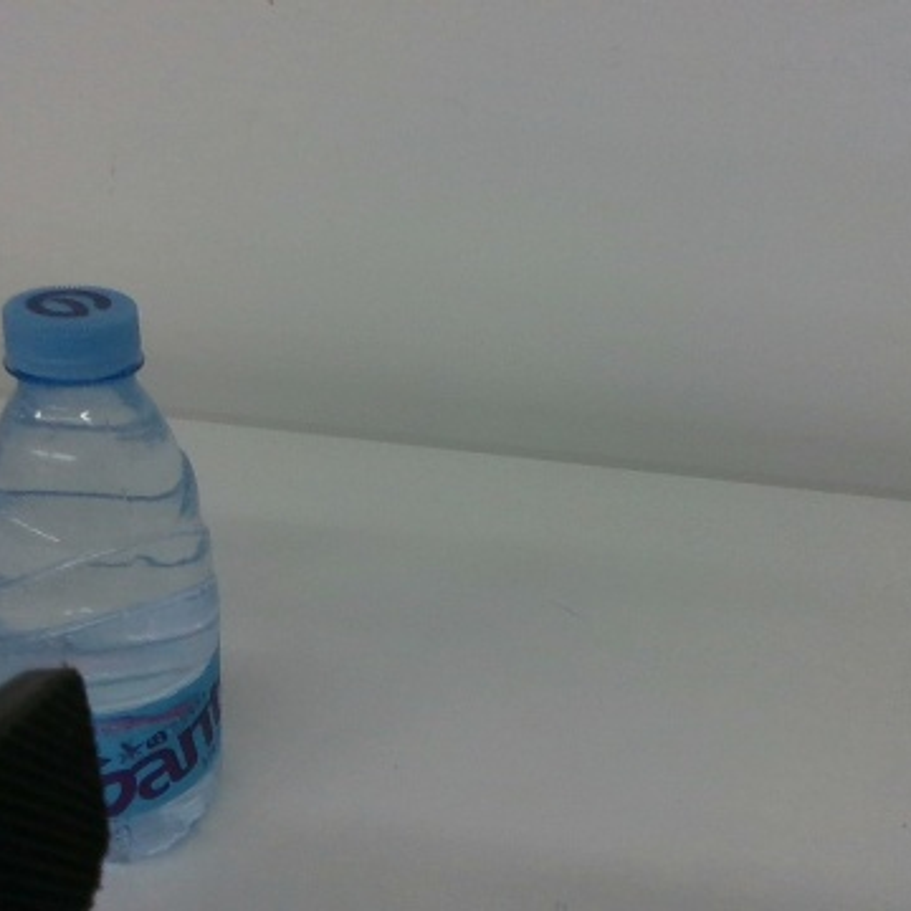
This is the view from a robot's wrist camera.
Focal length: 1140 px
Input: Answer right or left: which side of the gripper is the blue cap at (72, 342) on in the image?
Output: left
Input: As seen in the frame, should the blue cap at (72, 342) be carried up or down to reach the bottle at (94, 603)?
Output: down
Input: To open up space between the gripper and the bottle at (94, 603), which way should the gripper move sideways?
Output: right
